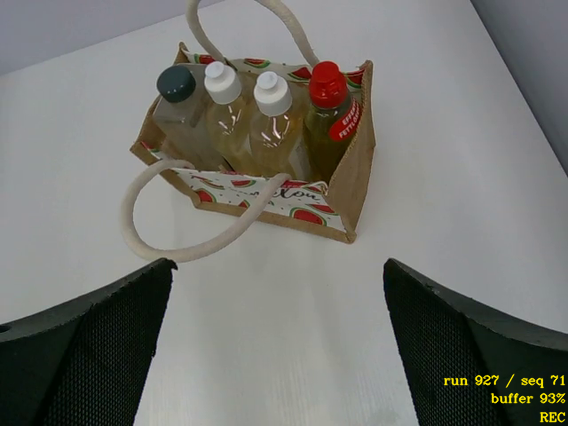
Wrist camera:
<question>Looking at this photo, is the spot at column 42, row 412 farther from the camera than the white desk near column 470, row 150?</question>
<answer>No</answer>
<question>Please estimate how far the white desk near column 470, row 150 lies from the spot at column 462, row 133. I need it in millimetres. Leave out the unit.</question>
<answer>27</answer>
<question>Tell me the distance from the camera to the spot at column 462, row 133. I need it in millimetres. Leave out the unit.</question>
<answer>440</answer>
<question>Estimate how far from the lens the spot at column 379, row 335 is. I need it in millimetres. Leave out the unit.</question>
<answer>376</answer>
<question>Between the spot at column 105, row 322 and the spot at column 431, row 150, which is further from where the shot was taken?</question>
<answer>spot at column 431, row 150</answer>
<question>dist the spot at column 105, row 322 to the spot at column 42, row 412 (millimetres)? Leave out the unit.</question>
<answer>26</answer>
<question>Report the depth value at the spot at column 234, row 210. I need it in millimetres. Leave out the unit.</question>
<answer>452</answer>
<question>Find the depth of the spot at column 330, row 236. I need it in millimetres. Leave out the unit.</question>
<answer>420</answer>
